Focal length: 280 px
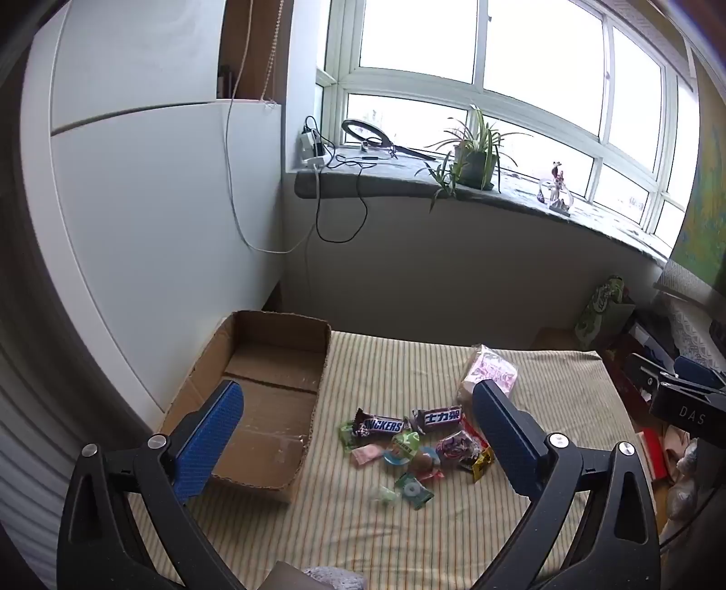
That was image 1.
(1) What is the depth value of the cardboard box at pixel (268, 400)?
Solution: About 14.1 inches
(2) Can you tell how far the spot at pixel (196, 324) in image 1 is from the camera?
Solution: About 16.4 inches
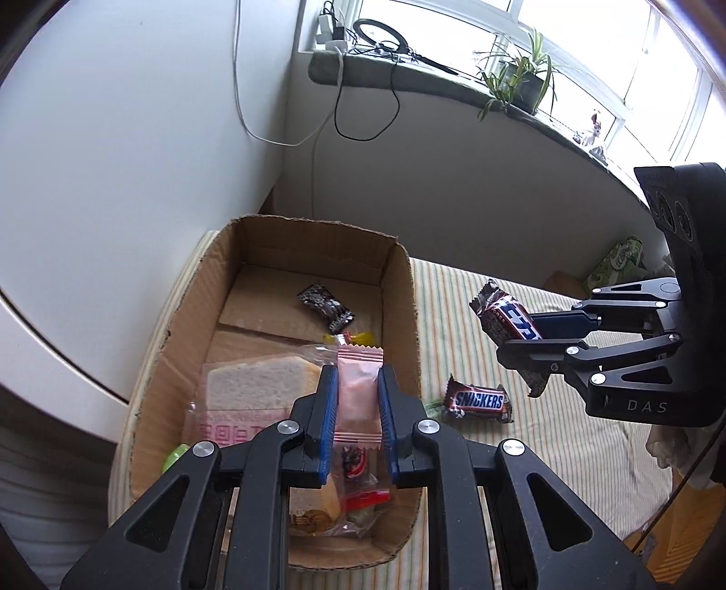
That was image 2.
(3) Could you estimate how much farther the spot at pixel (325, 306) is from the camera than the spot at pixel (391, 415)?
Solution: About 6.6 inches
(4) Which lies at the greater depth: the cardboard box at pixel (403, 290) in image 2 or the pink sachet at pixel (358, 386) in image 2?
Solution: The cardboard box
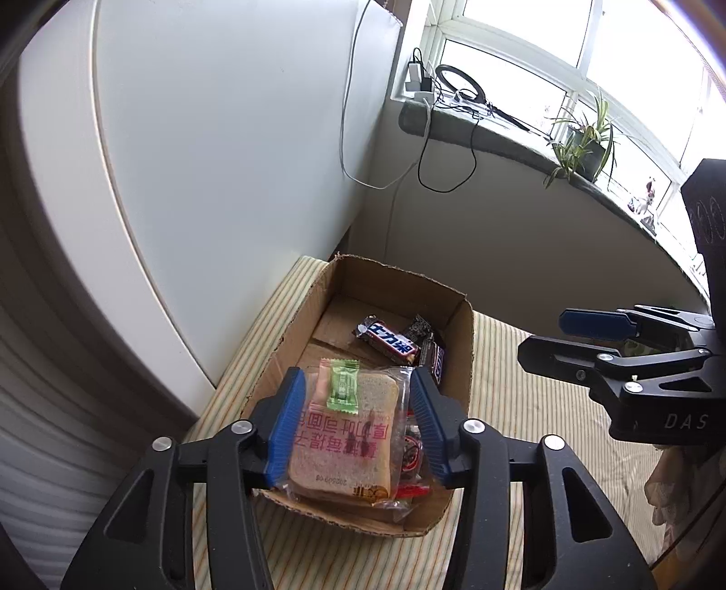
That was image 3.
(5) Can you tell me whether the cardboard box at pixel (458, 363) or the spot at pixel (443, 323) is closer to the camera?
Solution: The cardboard box at pixel (458, 363)
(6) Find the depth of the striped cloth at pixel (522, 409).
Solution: About 11.3 inches
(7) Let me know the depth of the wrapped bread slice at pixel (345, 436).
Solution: About 7.6 inches
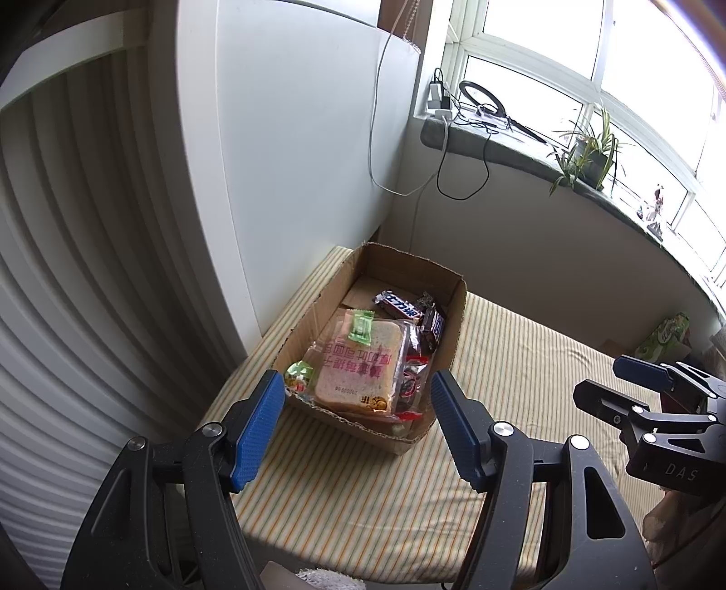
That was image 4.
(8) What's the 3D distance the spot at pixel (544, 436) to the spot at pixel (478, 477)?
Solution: About 13.7 inches
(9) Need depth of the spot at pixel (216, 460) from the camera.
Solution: About 2.5 inches
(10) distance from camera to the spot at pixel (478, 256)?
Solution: About 31.2 inches
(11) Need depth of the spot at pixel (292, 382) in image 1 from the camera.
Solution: About 15.3 inches
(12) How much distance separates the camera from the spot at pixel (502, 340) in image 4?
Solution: About 15.5 inches
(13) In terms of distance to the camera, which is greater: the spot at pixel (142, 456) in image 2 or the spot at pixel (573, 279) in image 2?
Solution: The spot at pixel (573, 279) in image 2
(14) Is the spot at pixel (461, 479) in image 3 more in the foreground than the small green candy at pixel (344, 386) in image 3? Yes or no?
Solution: Yes
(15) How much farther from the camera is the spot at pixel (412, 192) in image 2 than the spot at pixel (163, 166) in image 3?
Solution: 21.1 inches
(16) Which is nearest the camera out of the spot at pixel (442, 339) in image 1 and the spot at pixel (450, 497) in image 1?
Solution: The spot at pixel (450, 497) in image 1
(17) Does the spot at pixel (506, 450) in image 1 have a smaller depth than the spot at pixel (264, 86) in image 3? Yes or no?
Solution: Yes
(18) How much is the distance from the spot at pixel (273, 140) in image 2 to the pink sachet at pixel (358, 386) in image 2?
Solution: About 21.7 inches
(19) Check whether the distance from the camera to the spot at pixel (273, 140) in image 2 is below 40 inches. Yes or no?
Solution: Yes
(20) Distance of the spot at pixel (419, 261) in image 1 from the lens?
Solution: About 31.4 inches
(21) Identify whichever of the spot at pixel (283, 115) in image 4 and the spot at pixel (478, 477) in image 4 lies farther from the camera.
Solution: The spot at pixel (283, 115) in image 4
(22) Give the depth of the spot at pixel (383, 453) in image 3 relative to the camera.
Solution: About 7.2 inches
